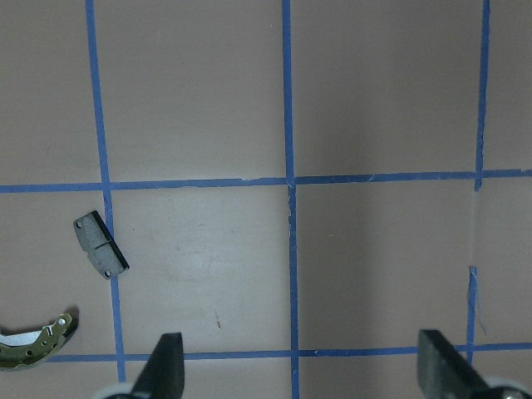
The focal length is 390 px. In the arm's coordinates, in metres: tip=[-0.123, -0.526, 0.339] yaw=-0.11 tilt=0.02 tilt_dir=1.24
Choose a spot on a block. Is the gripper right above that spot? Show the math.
Block: pixel (101, 257)
Where the gripper would land: (278, 220)
Gap right in the picture ≈ -0.234 m
Gap up in the picture ≈ -0.044 m
Picture right, in the arm's axes = (cos(yaw), sin(yaw)) = (cos(-0.11), sin(-0.11)) = (0.994, -0.110)
Picture up, in the arm's axes = (-sin(yaw), cos(yaw)) = (0.110, 0.994)
Move = gap right · picture right + gap up · picture up = -0.234 · (0.994, -0.110) + (-0.044) · (0.110, 0.994) = (-0.237, -0.018) m
Target = tip + move = (-0.123, -0.526) + (-0.237, -0.018) = (-0.360, -0.544) m
Length of the move = √((-0.237)² + (-0.018)²) = 0.238 m
Lined up (within 0.02 m)? 0.238 ≥ 0.02, so no
